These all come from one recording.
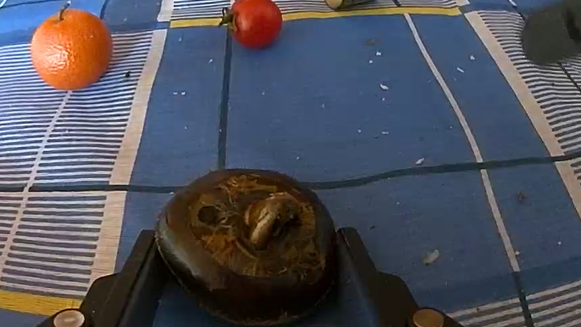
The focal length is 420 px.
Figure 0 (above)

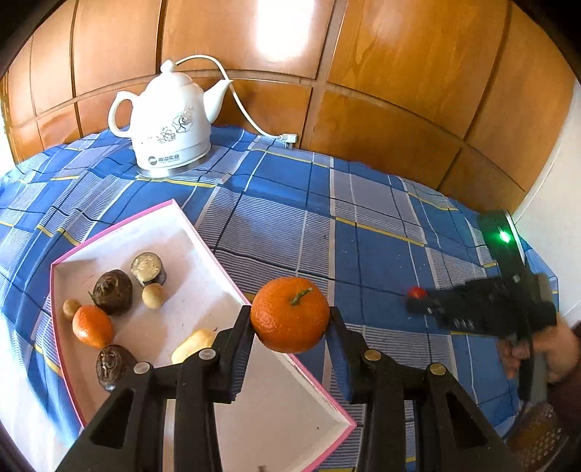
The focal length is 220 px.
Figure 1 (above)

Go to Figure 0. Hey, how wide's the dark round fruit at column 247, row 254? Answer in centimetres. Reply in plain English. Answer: 4.6 centimeters wide.
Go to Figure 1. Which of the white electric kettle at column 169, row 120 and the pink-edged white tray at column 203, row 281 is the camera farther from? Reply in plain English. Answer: The white electric kettle sits farther back.
